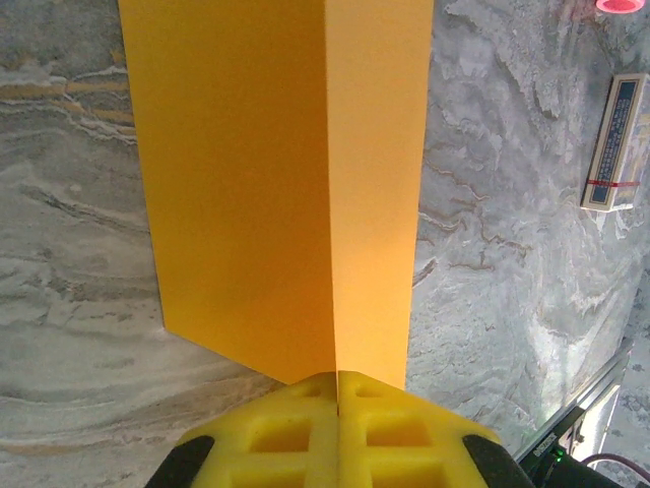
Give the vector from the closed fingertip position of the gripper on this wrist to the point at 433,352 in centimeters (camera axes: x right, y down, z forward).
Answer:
(5.0, 1.9, 10.6)

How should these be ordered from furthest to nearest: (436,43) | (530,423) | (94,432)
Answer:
(530,423)
(436,43)
(94,432)

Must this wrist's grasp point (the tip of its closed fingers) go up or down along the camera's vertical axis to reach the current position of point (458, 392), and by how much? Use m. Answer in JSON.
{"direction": "down", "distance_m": 0.051}

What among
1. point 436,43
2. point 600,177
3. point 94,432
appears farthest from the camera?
point 600,177

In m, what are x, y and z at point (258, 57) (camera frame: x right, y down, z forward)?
(-0.012, -0.031, 0.066)

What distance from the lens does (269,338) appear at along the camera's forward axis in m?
0.087

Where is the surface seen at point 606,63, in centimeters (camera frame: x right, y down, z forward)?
(17.5, -11.4, 24.9)

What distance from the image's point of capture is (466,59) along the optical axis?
6.14 inches

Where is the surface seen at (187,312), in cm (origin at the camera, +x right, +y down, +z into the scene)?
(-3.5, 1.7, 9.7)

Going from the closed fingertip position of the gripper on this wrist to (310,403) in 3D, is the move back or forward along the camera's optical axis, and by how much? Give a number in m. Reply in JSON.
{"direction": "back", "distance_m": 0.018}

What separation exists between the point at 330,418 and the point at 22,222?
0.071m

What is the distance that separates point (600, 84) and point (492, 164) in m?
0.131

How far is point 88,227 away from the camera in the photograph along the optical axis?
0.086 m

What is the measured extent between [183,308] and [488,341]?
19.8cm

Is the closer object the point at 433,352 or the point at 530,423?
the point at 433,352

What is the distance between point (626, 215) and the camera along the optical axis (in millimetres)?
370

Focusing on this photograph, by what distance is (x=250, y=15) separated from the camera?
6.5 centimetres

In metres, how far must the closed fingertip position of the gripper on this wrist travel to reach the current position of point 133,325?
0.052

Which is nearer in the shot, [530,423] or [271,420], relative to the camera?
[271,420]

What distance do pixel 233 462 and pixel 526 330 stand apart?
26.9 centimetres

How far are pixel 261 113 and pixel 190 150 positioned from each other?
0.78 inches

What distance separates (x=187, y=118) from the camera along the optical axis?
78mm

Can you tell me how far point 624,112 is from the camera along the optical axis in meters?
0.257

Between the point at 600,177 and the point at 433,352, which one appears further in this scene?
the point at 600,177

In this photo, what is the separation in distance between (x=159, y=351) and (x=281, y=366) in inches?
1.46

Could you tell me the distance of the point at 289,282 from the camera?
79 mm

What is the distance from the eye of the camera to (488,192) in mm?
194
